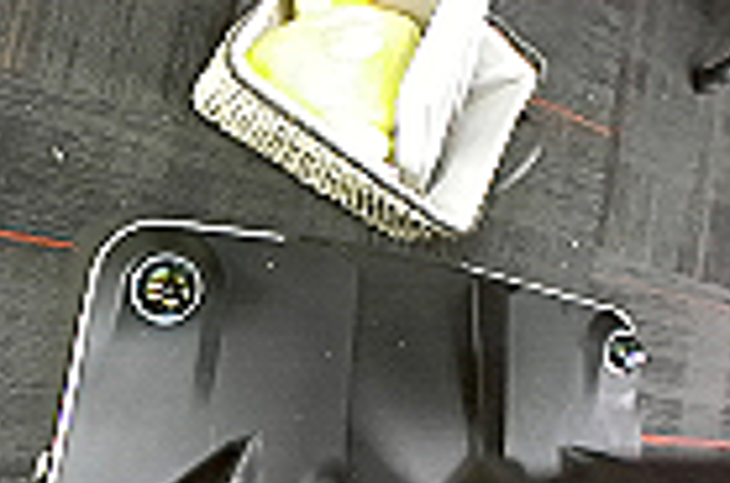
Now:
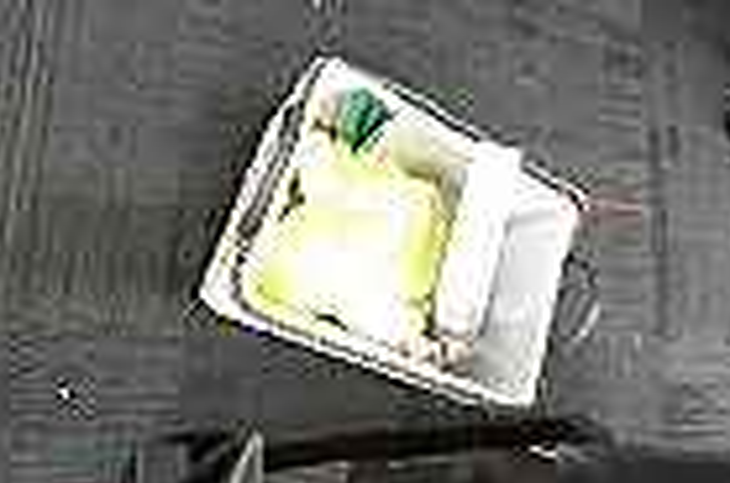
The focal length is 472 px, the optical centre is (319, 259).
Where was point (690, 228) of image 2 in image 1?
[640, 157]
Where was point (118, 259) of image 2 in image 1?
[120, 47]
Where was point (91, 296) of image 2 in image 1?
[92, 75]
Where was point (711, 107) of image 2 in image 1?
[681, 55]
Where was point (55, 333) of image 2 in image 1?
[55, 99]
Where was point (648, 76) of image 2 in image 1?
[630, 9]
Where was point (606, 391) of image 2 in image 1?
[540, 278]
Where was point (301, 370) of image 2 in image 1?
[271, 189]
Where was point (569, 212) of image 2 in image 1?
[529, 76]
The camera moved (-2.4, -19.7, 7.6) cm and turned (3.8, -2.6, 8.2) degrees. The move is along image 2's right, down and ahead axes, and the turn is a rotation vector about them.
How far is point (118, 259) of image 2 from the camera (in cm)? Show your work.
Match in image 1: (120, 47)
Lens distortion: small
With the camera's turn undone = (120, 47) rotated by (-3.8, 2.6, -8.2) degrees = (125, 114)
Shift in y = 114 - 259 = -145 px
Pixels from centre = 114 - 259 = -145 px
Depth = (focal length × move down - pixels from centre × move ahead) / shift = (472 × (-19.7) - (-145) × 7.6) / (-145) = (-9298.4 - (-1102)) / (-145) = -8196.4 / (-145) = 56.5 cm
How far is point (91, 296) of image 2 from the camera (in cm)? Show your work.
Match in image 1: (92, 75)
Lens distortion: small
With the camera's turn undone = (92, 75) rotated by (-3.8, 2.6, -8.2) degrees = (102, 145)
Shift in y = 145 - 296 = -151 px
Pixels from centre = 145 - 259 = -114 px
Depth = (focal length × move down - pixels from centre × move ahead) / shift = (472 × (-19.7) - (-114) × 7.6) / (-151) = (-9298.4 - (-866.4)) / (-151) = -8432 / (-151) = 55.8 cm
